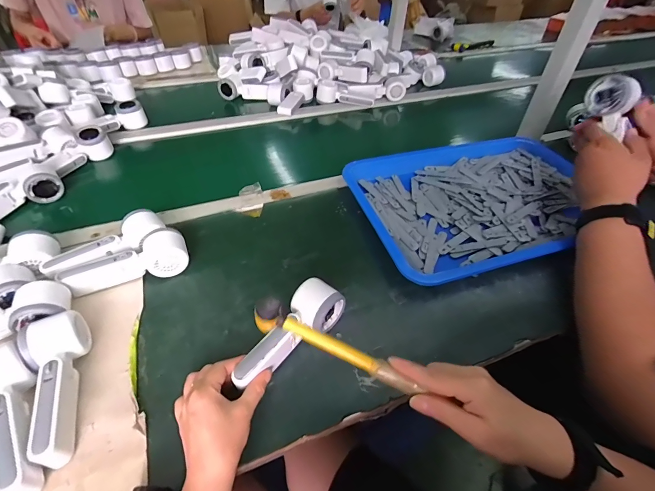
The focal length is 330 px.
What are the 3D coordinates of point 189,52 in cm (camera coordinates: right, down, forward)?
(-48.5, -68.2, 117.7)

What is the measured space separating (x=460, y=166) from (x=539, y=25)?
66.31 inches

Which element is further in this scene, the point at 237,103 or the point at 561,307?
the point at 237,103

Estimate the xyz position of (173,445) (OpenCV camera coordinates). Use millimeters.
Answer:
(-164, 213, 356)

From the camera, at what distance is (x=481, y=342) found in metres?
0.448

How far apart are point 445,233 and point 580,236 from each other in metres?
0.193

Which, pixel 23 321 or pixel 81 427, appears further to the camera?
pixel 23 321

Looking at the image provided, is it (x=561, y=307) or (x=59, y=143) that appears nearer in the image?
(x=561, y=307)

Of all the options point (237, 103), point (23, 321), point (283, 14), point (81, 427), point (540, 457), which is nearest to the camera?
point (540, 457)

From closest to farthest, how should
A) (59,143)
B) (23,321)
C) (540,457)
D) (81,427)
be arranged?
(540,457), (81,427), (23,321), (59,143)

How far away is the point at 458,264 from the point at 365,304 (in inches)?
6.69

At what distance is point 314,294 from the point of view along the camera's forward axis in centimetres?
44.7

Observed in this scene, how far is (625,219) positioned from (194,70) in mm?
1322

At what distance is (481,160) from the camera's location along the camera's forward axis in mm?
729

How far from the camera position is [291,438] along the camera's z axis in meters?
0.383

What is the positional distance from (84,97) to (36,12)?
80.1 cm

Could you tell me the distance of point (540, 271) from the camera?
1.701 ft

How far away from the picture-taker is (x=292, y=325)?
13.01 inches

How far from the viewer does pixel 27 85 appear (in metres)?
0.772

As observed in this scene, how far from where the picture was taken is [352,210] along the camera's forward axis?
0.632 metres

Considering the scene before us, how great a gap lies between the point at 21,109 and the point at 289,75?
2.217 feet

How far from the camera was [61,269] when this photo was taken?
0.479 metres

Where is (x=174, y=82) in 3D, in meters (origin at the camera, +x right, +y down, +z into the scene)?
(-0.545, -0.582, 1.189)
